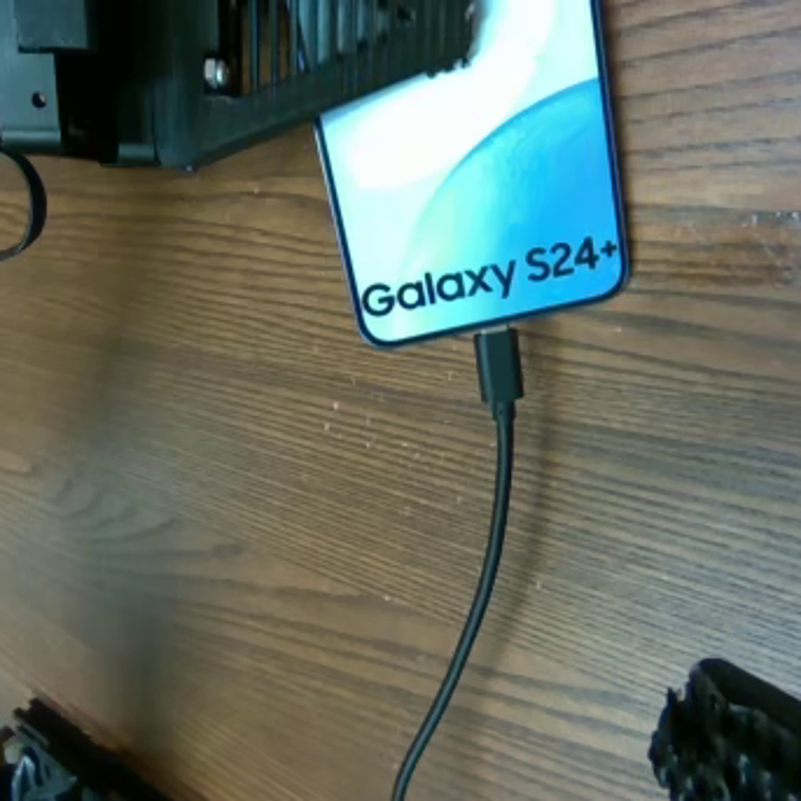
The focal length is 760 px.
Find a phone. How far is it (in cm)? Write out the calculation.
Location: (470, 159)
Opposite edges: (331, 194), (613, 138)
Size in pixels = sqrt((613 - 331)**2 + (194 - 138)**2) = 288 px
Real size ~ 7.8 cm
Depth = focal length * real size / size in pixels = 760 * 7.8 / 288 = 20.6 cm
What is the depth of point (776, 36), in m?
0.174
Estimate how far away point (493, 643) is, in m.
0.274
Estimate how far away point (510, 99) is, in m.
0.201
